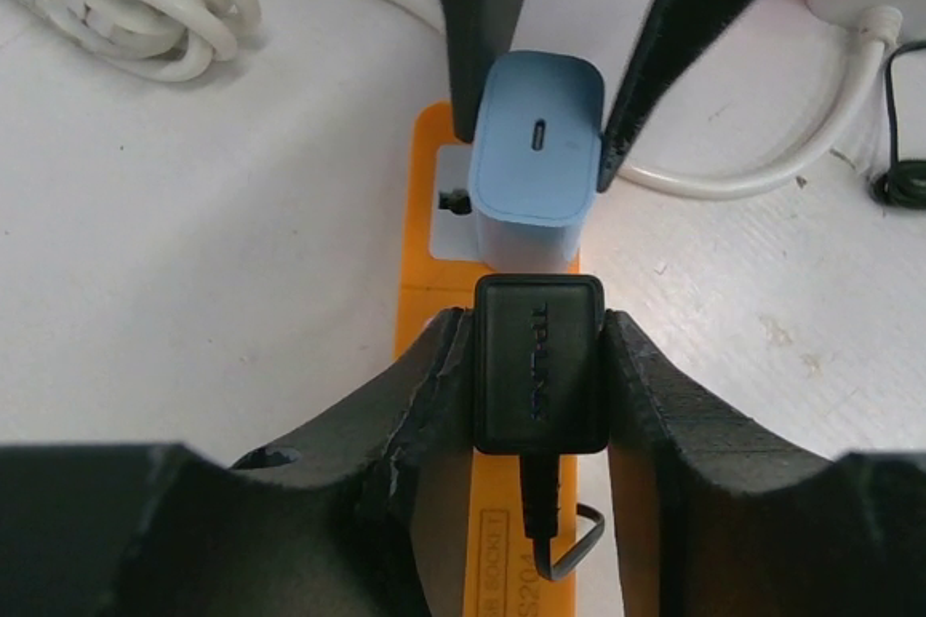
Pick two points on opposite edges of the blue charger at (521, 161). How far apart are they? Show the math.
Actual size ~ 2.7 cm
Edge pixels: (472, 156), (596, 170)
Size in pixels = sqrt((596 - 472)**2 + (170 - 156)**2) = 125 px
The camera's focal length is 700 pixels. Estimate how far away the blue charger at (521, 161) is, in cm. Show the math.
Depth = focal length * actual size / size in pixels = 700 * 2.7 / 125 = 15.1 cm
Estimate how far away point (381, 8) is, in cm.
24.2
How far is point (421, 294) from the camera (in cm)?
18.8
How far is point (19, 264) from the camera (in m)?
0.212
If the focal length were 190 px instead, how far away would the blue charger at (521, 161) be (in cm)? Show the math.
Depth = focal length * actual size / size in pixels = 190 * 2.7 / 125 = 4.1 cm
